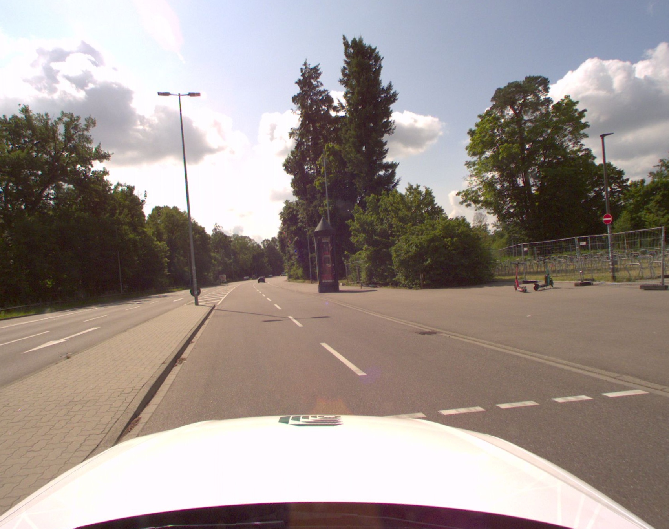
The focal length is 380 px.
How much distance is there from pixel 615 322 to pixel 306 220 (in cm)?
4895

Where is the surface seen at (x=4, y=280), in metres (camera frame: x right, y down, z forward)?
(-29.79, 1.42, 31.97)

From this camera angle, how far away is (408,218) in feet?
91.1

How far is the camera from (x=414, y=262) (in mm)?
23247

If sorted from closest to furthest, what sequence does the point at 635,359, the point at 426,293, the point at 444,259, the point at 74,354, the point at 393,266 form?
1. the point at 635,359
2. the point at 74,354
3. the point at 426,293
4. the point at 444,259
5. the point at 393,266

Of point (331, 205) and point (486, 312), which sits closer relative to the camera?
point (486, 312)

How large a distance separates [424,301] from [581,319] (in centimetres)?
702

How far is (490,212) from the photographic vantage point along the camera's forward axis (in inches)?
2107

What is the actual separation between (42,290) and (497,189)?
5078 cm

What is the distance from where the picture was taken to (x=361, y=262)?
30.2 metres

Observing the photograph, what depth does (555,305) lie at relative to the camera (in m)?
12.1

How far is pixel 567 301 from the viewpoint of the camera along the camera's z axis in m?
12.6

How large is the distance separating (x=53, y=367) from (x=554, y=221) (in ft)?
158

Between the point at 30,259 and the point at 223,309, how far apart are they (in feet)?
93.5

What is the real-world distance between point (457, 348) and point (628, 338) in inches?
115

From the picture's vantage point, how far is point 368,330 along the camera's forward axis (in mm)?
10248

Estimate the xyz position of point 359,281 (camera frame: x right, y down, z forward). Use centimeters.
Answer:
(203, 149, 3337)

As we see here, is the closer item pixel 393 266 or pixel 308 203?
pixel 393 266

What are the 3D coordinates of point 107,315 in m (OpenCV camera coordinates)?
(-11.82, 2.63, 18.84)

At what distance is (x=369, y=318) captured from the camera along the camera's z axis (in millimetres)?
12766

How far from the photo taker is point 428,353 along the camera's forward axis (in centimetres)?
719

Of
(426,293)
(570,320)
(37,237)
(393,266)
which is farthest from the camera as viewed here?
(37,237)

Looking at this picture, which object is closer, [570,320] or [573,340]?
[573,340]
